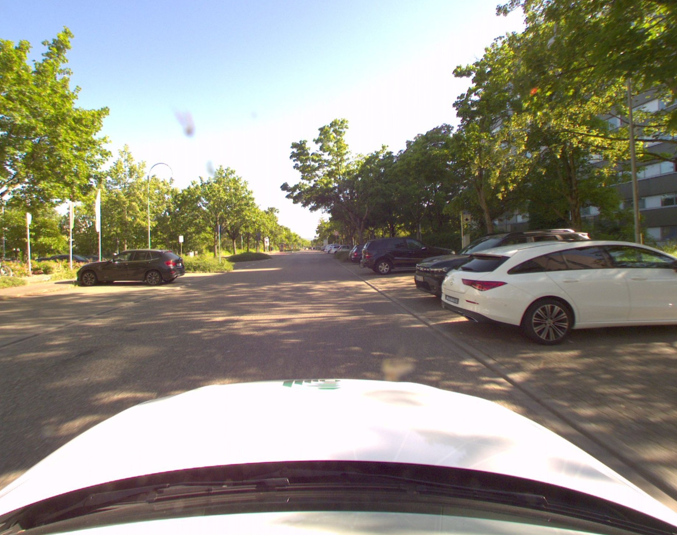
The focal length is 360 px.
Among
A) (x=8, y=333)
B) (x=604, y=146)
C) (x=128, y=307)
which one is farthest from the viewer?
(x=604, y=146)

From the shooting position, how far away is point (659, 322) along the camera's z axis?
6313 millimetres

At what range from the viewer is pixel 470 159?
16.4m

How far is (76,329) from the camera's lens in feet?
21.9

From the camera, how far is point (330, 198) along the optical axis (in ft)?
107

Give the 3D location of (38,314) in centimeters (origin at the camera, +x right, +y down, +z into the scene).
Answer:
(-735, 113, 811)

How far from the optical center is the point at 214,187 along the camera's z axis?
128 ft

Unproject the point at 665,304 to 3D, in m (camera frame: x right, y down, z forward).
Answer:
(4.61, 0.50, 5.58)

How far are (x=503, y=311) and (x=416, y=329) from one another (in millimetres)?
1589

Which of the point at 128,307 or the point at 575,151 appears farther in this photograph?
the point at 575,151

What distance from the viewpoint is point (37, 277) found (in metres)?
16.3

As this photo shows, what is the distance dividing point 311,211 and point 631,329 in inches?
1503

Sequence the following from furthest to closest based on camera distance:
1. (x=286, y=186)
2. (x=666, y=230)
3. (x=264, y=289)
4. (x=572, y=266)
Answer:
1. (x=666, y=230)
2. (x=286, y=186)
3. (x=264, y=289)
4. (x=572, y=266)

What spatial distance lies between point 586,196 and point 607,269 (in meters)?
18.3

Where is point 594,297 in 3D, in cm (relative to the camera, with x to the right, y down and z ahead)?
(361, 40, 550)

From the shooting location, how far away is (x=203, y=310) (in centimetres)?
843

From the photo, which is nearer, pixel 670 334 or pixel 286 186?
pixel 670 334

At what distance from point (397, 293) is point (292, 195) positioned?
2206 centimetres

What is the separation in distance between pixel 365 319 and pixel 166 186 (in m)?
40.9

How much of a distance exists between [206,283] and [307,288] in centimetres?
512

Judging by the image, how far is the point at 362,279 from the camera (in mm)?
15319

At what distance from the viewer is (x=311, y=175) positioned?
103 ft
